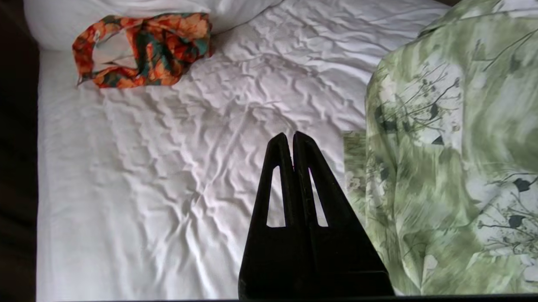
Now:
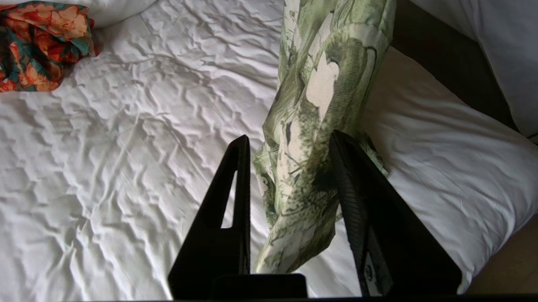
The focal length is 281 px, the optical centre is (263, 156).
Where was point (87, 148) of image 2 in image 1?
[202, 130]
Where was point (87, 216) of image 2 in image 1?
[201, 191]
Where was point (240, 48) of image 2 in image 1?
[347, 43]
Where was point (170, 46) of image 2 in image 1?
[277, 46]
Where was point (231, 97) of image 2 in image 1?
[342, 86]
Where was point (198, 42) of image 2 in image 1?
[304, 41]
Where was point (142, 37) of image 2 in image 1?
[251, 40]
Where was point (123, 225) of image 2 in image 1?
[236, 200]
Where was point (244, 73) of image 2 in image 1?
[353, 65]
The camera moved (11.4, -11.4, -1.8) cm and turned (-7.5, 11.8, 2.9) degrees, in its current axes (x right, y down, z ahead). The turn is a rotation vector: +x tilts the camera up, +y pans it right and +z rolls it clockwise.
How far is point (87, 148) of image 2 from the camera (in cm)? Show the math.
In image 1: (202, 130)
Lens distortion: small
Corrected for the turn = (202, 130) rotated by (7.5, -11.8, -2.9) degrees = (133, 94)
Shift in y = 94 - 148 = -54 px
Pixels from centre = 94 - 156 = -62 px
Depth = (focal length × move down - pixels from centre × move ahead) / shift = (281 × (-11.4) - (-62) × (-1.8)) / (-54) = (-3203.4 - 111.6) / (-54) = -3315 / (-54) = 61.4 cm
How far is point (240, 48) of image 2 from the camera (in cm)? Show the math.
In image 1: (347, 43)
Lens distortion: small
Corrected for the turn = (347, 43) rotated by (7.5, -11.8, -2.9) degrees = (283, 0)
Shift in y = 0 - 48 = -48 px
Pixels from centre = 0 - 156 = -156 px
Depth = (focal length × move down - pixels from centre × move ahead) / shift = (281 × (-11.4) - (-156) × (-1.8)) / (-48) = (-3203.4 - 280.8) / (-48) = -3484.2 / (-48) = 72.6 cm
